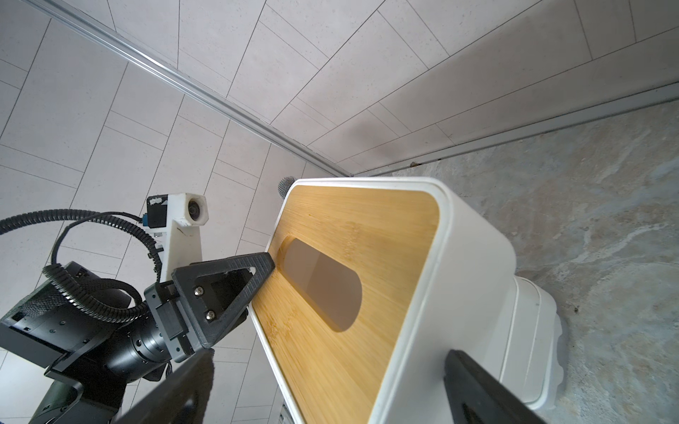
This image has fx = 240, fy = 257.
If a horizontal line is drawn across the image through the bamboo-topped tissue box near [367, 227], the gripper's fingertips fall below it.
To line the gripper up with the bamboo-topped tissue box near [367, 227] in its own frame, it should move 20 mm right and 31 mm up.
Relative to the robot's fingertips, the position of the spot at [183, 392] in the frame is lower.
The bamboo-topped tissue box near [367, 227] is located 61 mm from the end effector's fingertips.
